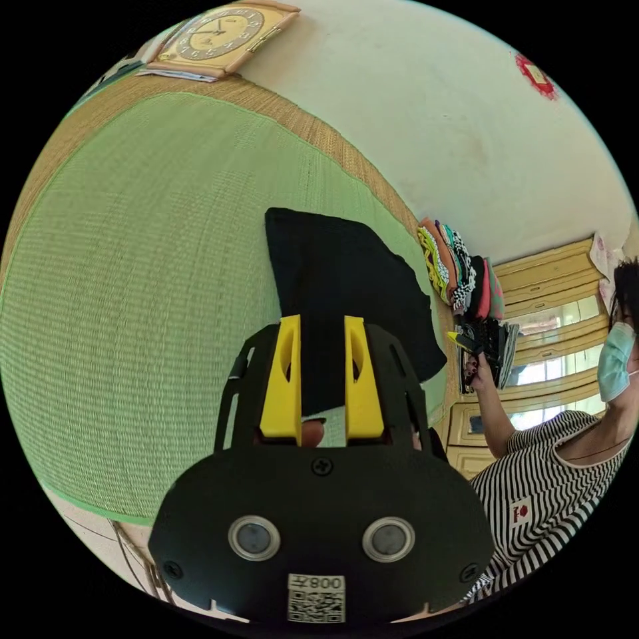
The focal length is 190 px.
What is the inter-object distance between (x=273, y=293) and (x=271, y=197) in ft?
0.56

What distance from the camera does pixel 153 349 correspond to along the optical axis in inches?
5.33

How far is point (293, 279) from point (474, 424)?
180.0cm

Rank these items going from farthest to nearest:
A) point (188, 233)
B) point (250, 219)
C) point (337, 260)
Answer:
point (337, 260), point (250, 219), point (188, 233)

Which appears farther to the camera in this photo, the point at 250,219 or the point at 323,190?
the point at 323,190

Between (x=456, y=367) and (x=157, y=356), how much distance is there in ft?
4.14

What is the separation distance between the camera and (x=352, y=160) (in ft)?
1.59

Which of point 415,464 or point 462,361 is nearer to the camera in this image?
point 415,464

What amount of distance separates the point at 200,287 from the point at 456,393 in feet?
4.06

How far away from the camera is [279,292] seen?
24.2 cm

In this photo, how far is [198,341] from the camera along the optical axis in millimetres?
169

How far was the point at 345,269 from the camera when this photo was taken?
0.33 meters

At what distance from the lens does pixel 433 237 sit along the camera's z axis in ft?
2.58

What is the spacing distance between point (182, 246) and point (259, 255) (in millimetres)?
99

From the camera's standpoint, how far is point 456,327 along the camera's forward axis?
102.3 cm

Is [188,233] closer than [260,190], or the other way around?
[188,233]

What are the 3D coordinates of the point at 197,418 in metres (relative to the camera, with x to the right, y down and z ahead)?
(-0.123, 0.091, 0.148)

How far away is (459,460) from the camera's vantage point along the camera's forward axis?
1.10 meters

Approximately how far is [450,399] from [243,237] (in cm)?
102.2

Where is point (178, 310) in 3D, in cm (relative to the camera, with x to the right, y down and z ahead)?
(-14.6, -1.6, 15.9)

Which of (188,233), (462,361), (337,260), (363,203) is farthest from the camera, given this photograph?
(462,361)

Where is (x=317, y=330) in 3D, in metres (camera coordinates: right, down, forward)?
(-0.006, 0.006, 0.266)

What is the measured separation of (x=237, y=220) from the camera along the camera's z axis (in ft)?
0.71
